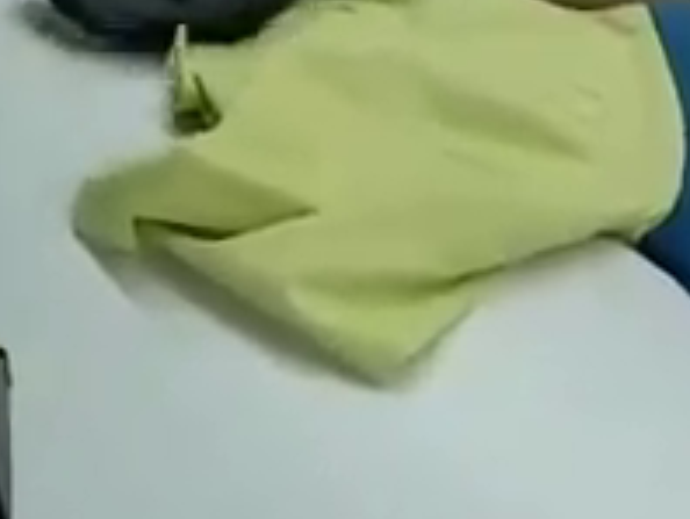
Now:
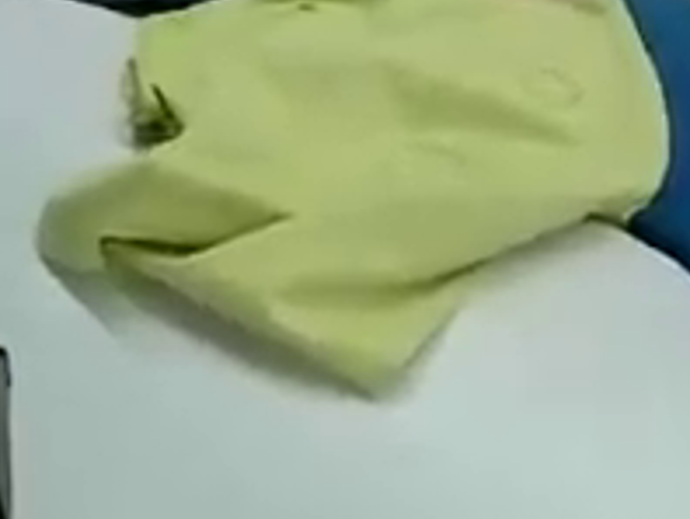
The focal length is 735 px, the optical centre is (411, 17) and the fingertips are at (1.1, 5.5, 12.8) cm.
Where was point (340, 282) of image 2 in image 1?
[359, 277]
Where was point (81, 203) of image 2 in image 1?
[116, 184]
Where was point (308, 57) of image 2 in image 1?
[346, 57]
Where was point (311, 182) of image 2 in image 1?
[339, 179]
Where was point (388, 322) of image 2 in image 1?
[402, 318]
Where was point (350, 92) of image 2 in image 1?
[383, 94]
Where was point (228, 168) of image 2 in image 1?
[260, 160]
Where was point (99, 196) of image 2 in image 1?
[134, 179]
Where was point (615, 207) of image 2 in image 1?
[627, 225]
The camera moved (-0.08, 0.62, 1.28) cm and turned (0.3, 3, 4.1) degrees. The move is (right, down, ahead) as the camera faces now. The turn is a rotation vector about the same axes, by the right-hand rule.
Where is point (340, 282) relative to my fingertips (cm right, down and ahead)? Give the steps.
Match in image 1: (359, 277)
Lens distortion: small
Corrected for the turn = (359, 277) rotated by (-0.3, -3, -4.1) degrees = (339, 287)
Shift in y = 287 - 282 = 5 px, too small to triangulate
Estimated depth ~ 25.0 cm
Right of the camera ~ -2.5 cm
Down from the camera ~ 9.5 cm
Offset = (right, down, depth) - fingertips = (-2.5, 9.5, 25.0) - (1.1, 5.5, 12.8) = (-3.6, 4.0, 12.2) cm
Between the fingers? no
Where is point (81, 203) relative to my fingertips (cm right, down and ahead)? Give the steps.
Match in image 1: (116, 184)
Lens distortion: too large to triangulate
Estimated depth ~ 27.2 cm
Right of the camera ~ -13.5 cm
Down from the camera ~ 7.6 cm
Offset = (right, down, depth) - fingertips = (-13.5, 7.6, 27.2) - (1.1, 5.5, 12.8) = (-14.6, 2.1, 14.4) cm
Between the fingers? no
